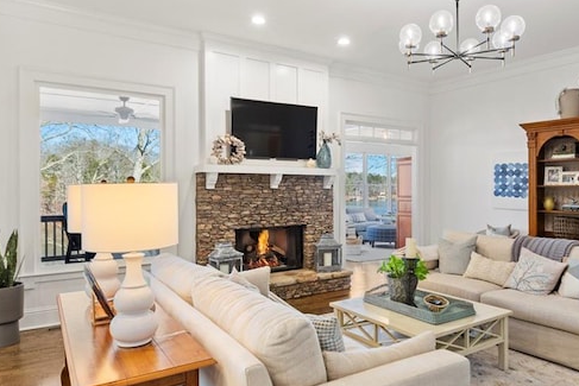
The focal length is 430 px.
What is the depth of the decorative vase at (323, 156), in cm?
586.3
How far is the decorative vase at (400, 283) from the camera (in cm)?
332.2
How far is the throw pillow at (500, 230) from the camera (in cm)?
552.3
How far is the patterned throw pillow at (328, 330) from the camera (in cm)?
186.7
